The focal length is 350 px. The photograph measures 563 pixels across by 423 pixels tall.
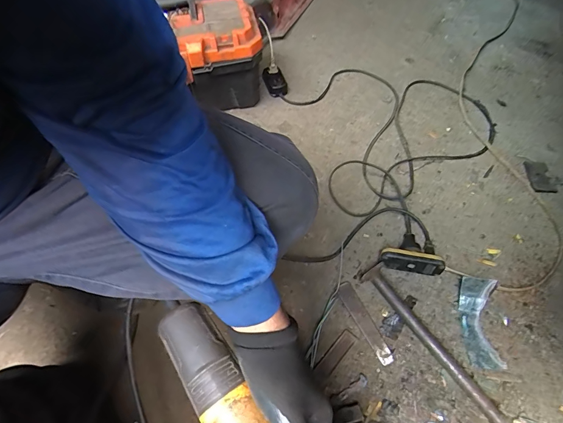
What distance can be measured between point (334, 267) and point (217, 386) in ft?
1.221

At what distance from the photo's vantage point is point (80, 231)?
0.313 m

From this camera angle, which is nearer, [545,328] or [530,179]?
[545,328]

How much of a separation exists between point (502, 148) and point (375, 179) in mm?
340

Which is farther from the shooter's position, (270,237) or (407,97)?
(407,97)

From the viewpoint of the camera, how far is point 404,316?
0.589 metres

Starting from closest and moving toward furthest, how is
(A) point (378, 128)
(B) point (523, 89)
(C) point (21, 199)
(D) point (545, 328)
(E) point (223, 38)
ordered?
(C) point (21, 199) → (D) point (545, 328) → (E) point (223, 38) → (A) point (378, 128) → (B) point (523, 89)

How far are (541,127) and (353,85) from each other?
49.3 centimetres

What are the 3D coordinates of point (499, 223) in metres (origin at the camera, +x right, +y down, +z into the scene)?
(0.449, 0.024, 0.711)

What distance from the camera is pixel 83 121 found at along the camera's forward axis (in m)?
0.239

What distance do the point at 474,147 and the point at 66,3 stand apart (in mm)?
853

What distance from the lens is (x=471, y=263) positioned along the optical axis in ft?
2.169

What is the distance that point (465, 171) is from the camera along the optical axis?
2.591ft

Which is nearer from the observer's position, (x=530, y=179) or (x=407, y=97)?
(x=530, y=179)

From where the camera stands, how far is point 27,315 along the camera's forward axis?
0.621 metres

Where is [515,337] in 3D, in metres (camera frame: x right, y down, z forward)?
(0.394, 0.212, 0.582)

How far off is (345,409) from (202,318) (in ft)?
0.961

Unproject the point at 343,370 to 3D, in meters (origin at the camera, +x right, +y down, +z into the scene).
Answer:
(0.100, 0.253, 0.554)

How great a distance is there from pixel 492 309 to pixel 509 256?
0.400 ft

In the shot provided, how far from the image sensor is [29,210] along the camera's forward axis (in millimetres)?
289

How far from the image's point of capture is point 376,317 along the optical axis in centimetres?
60.1

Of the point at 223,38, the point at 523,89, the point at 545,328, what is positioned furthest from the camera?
the point at 523,89

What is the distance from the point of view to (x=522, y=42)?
1.144 metres
